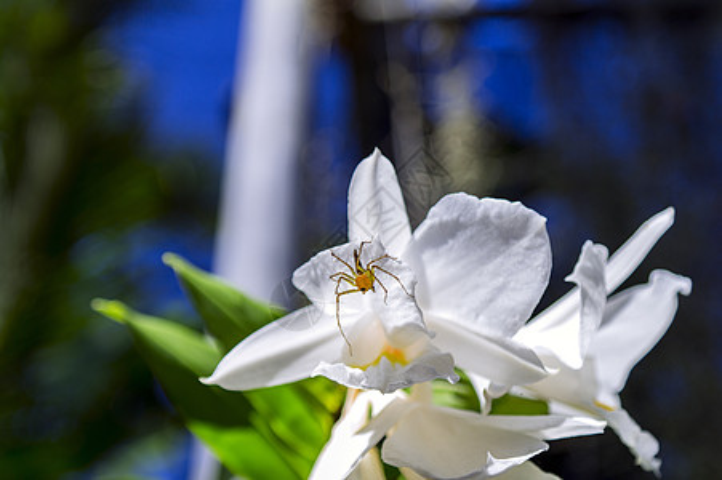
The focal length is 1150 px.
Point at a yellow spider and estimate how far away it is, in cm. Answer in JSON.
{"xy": [361, 280], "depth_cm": 23.9}
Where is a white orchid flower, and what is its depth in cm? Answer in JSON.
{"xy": [391, 292], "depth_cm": 23.8}
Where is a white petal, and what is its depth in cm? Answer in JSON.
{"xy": [615, 266], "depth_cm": 26.6}
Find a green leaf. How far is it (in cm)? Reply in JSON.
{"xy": [221, 303], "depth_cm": 29.2}
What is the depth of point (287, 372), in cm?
24.6
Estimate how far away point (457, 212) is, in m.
0.240
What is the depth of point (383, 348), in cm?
24.2
